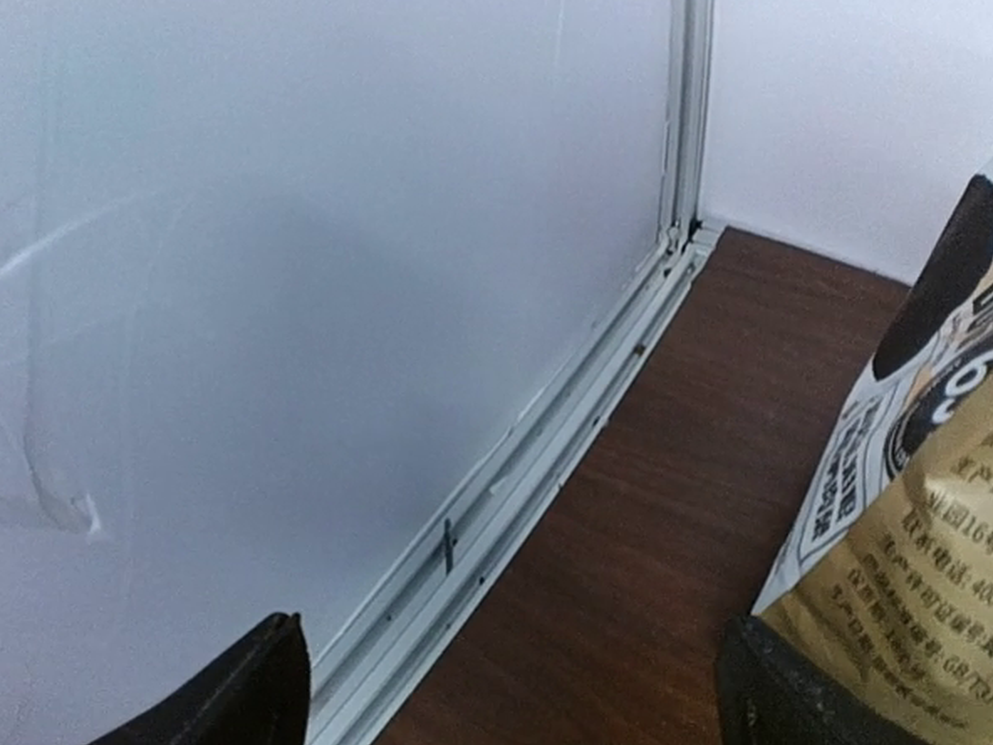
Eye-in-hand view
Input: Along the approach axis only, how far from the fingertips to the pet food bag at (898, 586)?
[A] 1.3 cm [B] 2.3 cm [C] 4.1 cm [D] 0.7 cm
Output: [B]
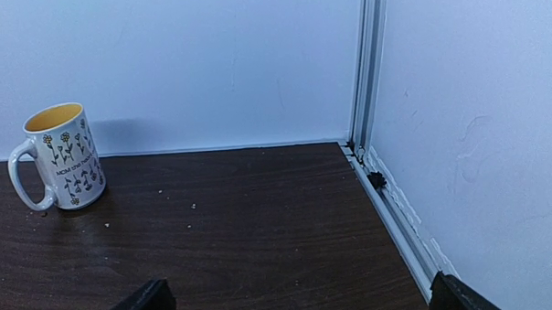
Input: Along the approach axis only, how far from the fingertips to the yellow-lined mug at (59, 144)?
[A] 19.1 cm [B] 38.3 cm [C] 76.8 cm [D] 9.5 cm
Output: [A]
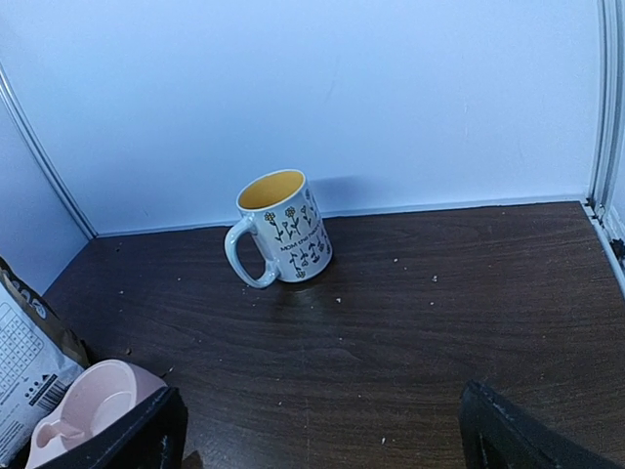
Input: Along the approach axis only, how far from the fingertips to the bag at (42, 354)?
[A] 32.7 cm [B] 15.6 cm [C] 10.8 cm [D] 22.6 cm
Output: [B]
